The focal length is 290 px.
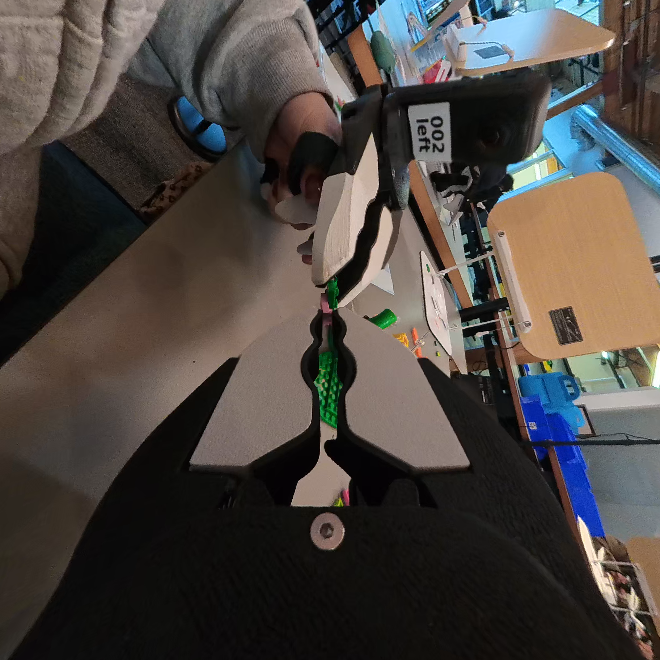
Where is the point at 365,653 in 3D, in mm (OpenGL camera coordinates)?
(5, -42, -38)

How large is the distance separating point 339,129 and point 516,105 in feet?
0.338

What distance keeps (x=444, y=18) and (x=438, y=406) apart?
140.6 cm

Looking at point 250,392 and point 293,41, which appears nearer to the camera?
point 250,392

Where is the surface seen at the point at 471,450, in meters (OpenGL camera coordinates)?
(0.033, -0.028, -0.067)

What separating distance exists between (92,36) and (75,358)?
0.115 meters

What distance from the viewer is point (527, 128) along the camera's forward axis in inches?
6.50

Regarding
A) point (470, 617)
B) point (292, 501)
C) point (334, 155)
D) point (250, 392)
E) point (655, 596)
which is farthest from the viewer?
point (655, 596)

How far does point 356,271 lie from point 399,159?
9.8 cm

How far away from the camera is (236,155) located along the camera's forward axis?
0.235m

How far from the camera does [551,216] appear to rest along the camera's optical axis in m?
0.578

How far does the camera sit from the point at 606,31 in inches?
18.76

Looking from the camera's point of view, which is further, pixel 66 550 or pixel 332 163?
pixel 332 163

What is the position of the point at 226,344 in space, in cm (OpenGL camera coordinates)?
(-6.5, -0.9, -18.3)

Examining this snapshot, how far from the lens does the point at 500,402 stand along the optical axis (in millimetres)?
1799

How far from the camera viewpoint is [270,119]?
0.668 ft

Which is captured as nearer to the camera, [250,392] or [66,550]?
[250,392]

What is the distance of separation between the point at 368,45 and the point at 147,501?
2.355ft

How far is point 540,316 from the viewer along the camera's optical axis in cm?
57.6

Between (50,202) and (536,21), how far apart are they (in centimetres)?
89.4

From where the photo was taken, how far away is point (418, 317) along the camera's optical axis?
1.812ft

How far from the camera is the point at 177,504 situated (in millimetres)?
57

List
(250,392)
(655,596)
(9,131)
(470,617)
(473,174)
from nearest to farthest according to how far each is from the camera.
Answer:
(470,617) < (250,392) < (9,131) < (473,174) < (655,596)
